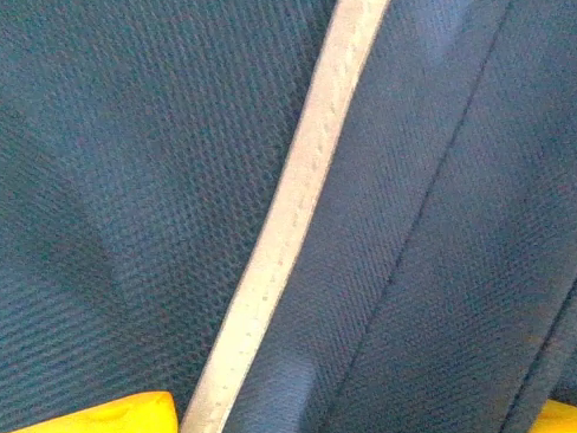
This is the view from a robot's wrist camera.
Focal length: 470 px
- nearer the camera? point <182, 120> or point <417, 428>
Answer in a sentence.
- Out of point <182, 120> and point <417, 428>, closest to the camera is point <417, 428>.
- camera to point <559, 286> distance pls
Answer in inches. Answer in a sentence.
- The camera sees point <559, 286> at a depth of 2.8in.
- Identify whichever of point <168, 152> and point <535, 249> lies farther from the camera. Answer in a sentence.
- Of the pair point <168, 152> and point <535, 249>, the one farther out is point <168, 152>.
- Distance between point <451, 33> and point <559, 286> please
Answer in inches. Answer in a sentence.
- The vector from point <451, 33> to point <559, 286> has a length of 2.1in.
- Tell me the distance between the camera and point <451, 33>. Answer in inches. Answer in a sentence.
- In camera coordinates, point <451, 33> has a depth of 3.7in.
- Give me the depth of point <233, 346>. Answer in inches. Answer in a sentence.
- Judging by eye, point <233, 346> is 3.7in from the camera.
- distance point <417, 428> and point <535, 249>
Answer in inches. Answer in a sentence.
- The straight-line distance between point <417, 428> and point <535, 249> is 1.5in.
